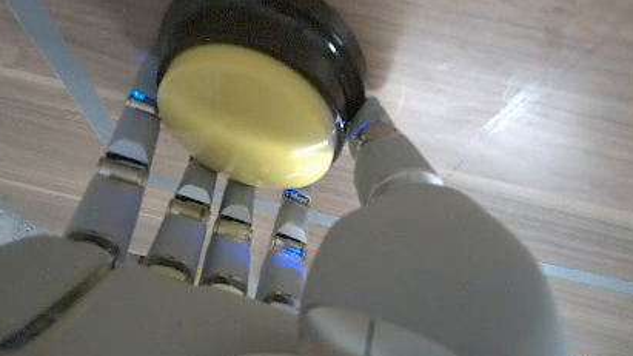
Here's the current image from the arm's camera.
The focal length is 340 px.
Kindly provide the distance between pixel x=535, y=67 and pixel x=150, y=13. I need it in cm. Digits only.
14.6

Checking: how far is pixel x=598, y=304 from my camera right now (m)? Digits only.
0.302

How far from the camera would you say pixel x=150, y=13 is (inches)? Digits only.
5.4

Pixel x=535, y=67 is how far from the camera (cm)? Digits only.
13.1

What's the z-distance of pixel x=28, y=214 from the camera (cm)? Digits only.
41.0

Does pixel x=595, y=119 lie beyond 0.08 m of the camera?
yes

